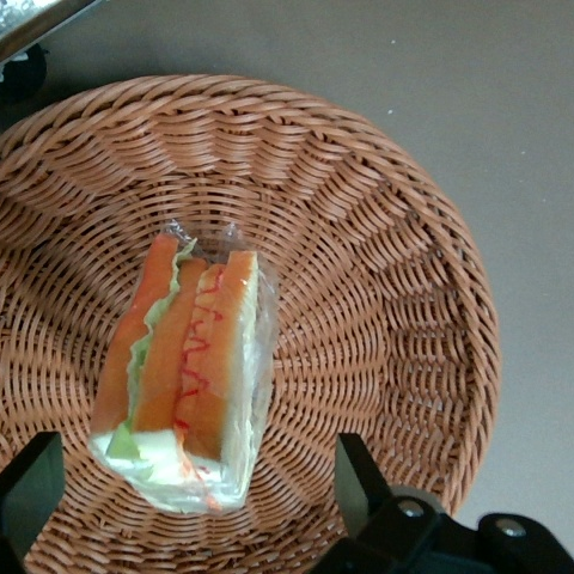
Pushing the sandwich leftward: does that bring it nearer the image centre?
=> no
Which half of the frame is the better place to drop a tool that must not touch the sandwich, left or right?
=> right
